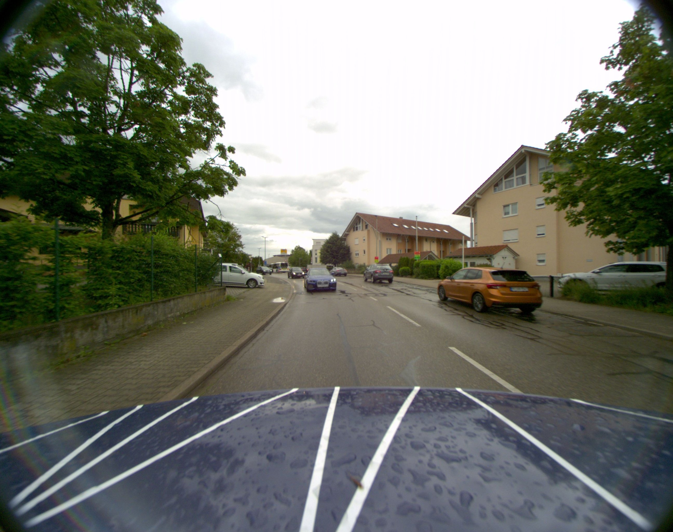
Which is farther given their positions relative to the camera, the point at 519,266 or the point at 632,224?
the point at 519,266

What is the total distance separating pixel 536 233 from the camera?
23.3 metres

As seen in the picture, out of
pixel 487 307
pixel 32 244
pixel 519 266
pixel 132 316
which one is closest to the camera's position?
pixel 32 244

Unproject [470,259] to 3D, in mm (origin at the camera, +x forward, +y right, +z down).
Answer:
(23770, 13321, -914)

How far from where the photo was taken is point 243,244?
4982 cm

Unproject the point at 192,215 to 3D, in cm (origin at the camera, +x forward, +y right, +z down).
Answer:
(1089, -670, -245)

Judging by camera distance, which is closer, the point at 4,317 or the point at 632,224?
the point at 4,317

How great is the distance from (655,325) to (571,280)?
256 inches

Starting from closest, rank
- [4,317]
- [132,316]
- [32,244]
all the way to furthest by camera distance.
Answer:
[4,317] → [32,244] → [132,316]

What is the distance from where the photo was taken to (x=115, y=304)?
505cm

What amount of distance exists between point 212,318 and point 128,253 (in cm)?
303

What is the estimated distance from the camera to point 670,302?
23.6ft

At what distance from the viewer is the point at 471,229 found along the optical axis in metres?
28.7

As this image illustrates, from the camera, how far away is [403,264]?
30.8 m

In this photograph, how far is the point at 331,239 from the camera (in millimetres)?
53161

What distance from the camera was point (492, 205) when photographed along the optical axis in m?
26.8

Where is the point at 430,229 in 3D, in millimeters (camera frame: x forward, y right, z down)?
(56226, 22047, -9386)

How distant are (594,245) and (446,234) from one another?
3705 cm

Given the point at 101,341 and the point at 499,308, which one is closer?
the point at 101,341

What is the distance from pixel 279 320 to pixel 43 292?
4.89m

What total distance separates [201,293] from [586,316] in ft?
42.0

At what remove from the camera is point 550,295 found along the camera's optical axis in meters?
6.14

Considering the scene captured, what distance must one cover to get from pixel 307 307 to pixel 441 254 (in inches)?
2231
